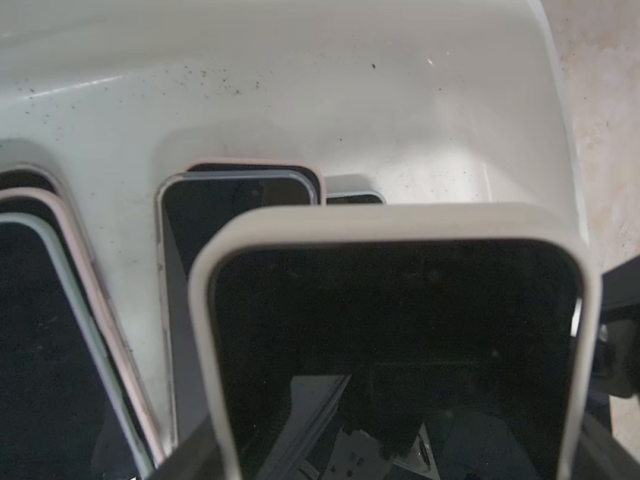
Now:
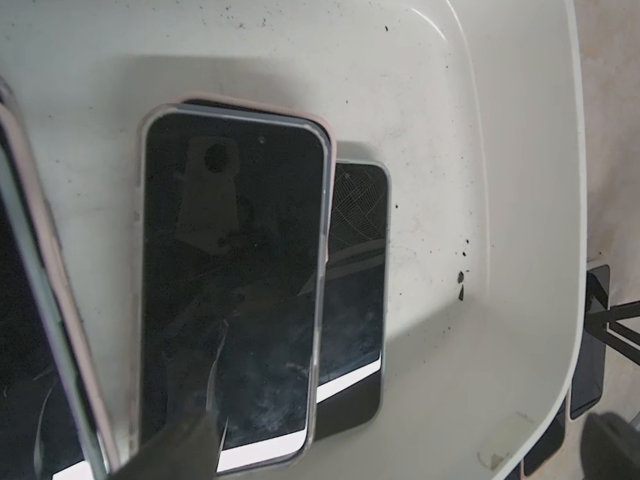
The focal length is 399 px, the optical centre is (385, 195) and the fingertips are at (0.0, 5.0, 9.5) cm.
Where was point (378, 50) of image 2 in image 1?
[367, 87]
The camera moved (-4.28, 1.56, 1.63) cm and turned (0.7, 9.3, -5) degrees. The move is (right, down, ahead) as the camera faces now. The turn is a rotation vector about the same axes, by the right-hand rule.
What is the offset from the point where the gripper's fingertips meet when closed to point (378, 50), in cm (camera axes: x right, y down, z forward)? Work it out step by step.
Same point in image 1: (367, 87)
Lens distortion: small
Corrected for the turn = (367, 87) rotated by (-0.7, -9.3, 5) degrees = (311, 86)
Shift in x = 311 - 378 = -67 px
Pixels from centre = 311 - 385 = -74 px
Depth = (focal length * move right - pixels from centre * move ahead) / shift = (399 * (-4.28) - (-74) * 1.63) / (-67) = (-1707.72 - (-120.62)) / (-67) = -1587.1 / (-67) = 23.7 cm
Right of the camera ≈ -0.4 cm
Down from the camera ≈ -8.1 cm
Offset = (right, down, depth) - fingertips = (-0.4, -8.1, 23.7) - (0.0, 5.0, 9.5) = (-0.4, -13.1, 14.2) cm
Between the fingers? no
